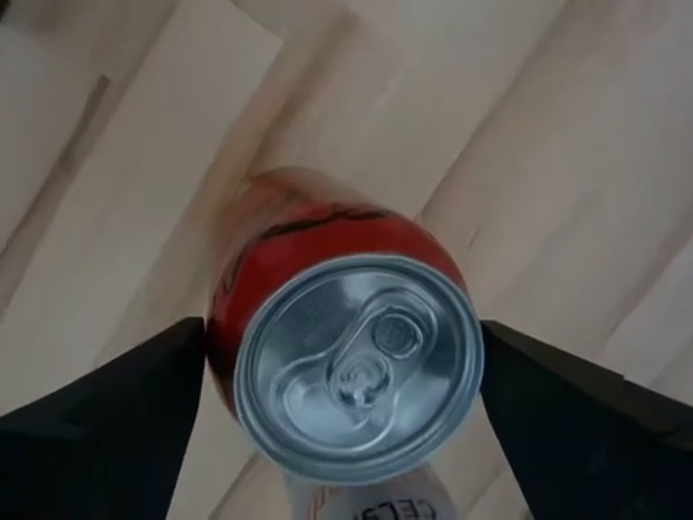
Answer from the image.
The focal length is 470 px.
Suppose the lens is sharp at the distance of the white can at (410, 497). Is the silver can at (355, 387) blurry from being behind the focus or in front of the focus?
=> in front of the focus
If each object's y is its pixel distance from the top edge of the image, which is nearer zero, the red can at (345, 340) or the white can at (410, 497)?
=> the red can
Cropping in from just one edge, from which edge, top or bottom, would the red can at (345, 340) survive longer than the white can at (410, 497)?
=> bottom
